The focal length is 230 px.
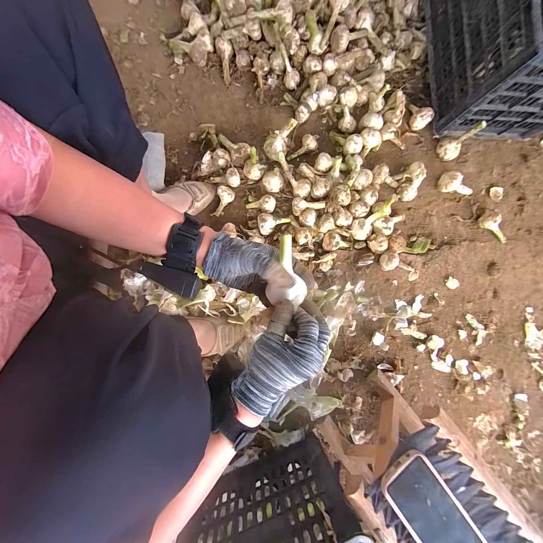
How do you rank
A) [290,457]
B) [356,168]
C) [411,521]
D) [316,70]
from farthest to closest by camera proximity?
[316,70], [356,168], [290,457], [411,521]

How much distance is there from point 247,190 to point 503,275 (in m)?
0.684

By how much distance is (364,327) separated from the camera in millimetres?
560

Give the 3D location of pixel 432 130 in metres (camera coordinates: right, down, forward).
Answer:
(0.432, -0.378, 0.619)

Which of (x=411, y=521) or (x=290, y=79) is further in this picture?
(x=290, y=79)

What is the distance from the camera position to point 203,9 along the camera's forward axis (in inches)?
27.34

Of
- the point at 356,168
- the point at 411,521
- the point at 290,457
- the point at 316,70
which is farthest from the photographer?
the point at 316,70

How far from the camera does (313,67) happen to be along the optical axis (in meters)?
0.624

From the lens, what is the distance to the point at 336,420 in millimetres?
526

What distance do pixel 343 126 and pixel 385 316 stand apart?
503 millimetres

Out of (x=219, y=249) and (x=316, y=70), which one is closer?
(x=219, y=249)

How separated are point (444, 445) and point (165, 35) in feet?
3.705

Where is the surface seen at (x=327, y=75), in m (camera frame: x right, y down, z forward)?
(0.150, -0.528, 0.624)

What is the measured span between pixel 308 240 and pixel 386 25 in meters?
0.666

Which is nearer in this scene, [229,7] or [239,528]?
[239,528]

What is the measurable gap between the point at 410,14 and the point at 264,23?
1.448 ft

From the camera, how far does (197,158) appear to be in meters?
0.621

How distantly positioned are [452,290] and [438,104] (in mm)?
498

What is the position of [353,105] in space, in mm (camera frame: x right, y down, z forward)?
(223, -452, 629)

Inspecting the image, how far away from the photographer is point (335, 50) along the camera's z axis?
23.48 inches

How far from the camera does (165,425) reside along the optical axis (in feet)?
0.542

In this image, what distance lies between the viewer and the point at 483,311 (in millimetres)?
581

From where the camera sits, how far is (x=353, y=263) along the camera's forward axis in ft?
1.838
